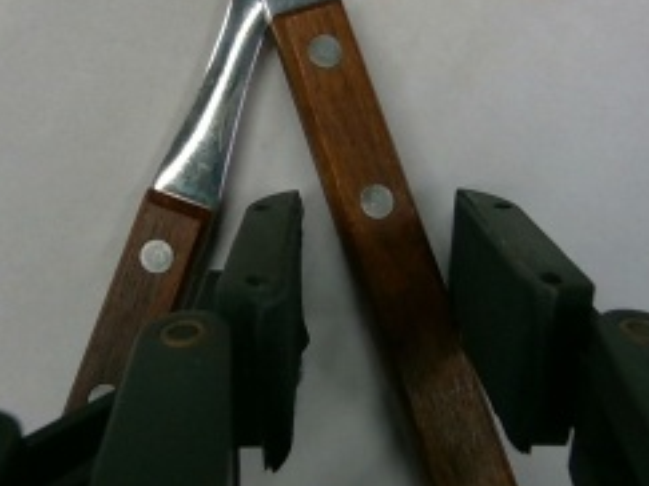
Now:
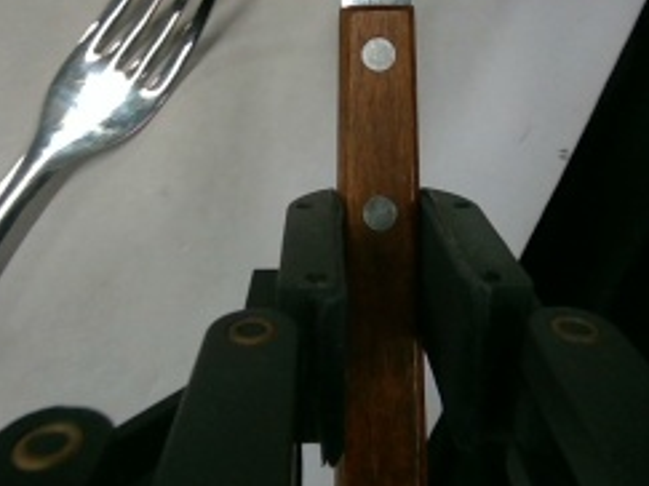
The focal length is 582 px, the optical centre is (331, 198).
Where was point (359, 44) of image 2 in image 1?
moved
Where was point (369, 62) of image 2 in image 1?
moved
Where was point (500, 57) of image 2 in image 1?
out of view
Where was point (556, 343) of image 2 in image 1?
on the gripper
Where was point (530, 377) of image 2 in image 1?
on the gripper
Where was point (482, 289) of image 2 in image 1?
on the gripper
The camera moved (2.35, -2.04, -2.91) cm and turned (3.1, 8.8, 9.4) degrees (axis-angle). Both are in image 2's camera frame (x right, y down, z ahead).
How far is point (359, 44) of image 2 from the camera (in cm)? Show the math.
Match in image 1: it moved, so can't triangulate
Depth: about 8.9 cm
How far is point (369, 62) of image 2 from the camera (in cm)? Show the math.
Match in image 1: it moved, so can't triangulate
Depth: about 8.9 cm
